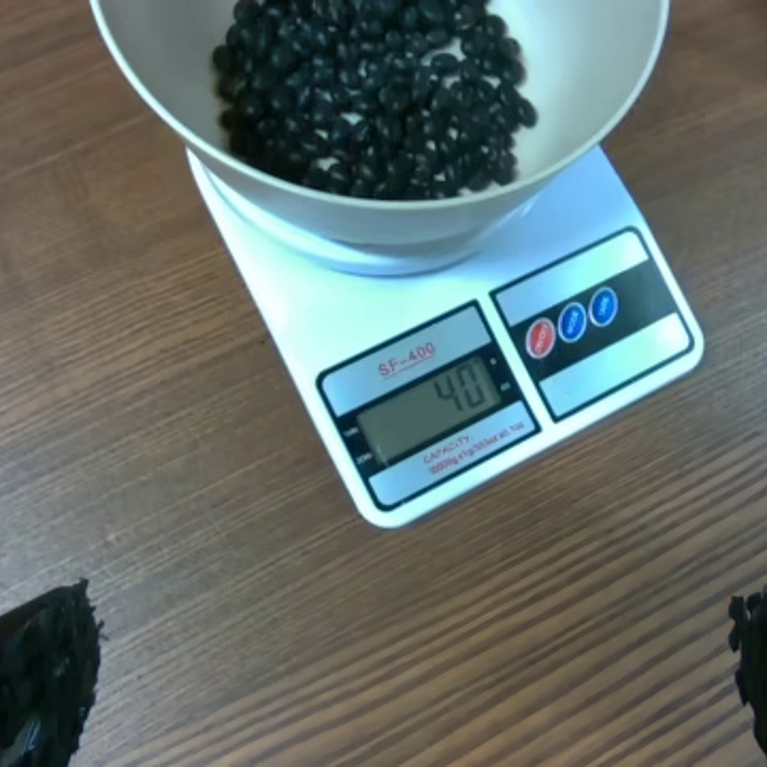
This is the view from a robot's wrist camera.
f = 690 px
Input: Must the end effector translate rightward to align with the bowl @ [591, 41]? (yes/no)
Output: yes
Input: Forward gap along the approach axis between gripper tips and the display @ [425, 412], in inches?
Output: ~6.0 in
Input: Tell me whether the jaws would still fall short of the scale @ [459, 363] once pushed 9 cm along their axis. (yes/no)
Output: yes
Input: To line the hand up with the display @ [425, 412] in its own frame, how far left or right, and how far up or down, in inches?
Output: left by 0.1 in, down by 1.9 in
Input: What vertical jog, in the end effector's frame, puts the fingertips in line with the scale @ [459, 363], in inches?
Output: down by 1.3 in
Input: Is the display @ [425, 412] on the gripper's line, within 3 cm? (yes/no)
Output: no
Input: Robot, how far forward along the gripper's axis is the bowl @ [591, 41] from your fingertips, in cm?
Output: ~19.3 cm
